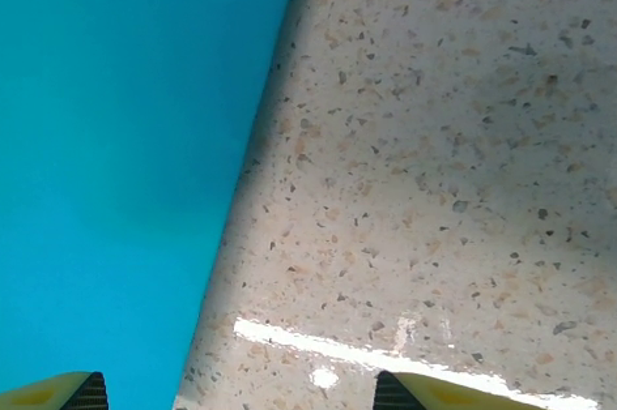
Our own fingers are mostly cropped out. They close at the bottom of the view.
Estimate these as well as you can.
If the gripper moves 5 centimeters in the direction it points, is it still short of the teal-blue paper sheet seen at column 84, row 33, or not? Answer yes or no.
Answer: Yes.
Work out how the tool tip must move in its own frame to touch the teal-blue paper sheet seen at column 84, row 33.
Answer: Left 0.040 meters, then up 0.055 meters, then forward 0.068 meters.
